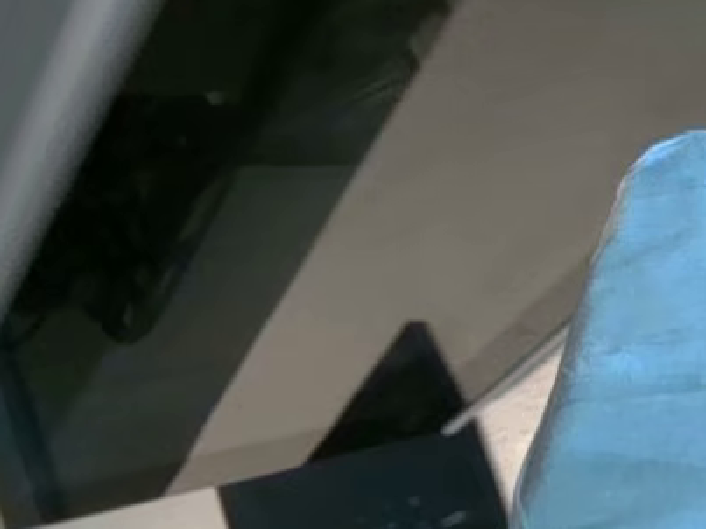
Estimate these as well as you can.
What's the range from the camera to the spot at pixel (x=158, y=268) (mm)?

roughly 307 mm

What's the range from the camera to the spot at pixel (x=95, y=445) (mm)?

roughly 403 mm

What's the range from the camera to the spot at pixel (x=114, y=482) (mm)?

roughly 442 mm

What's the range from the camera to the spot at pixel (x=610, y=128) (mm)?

roughly 319 mm

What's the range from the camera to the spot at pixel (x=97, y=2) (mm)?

roughly 206 mm

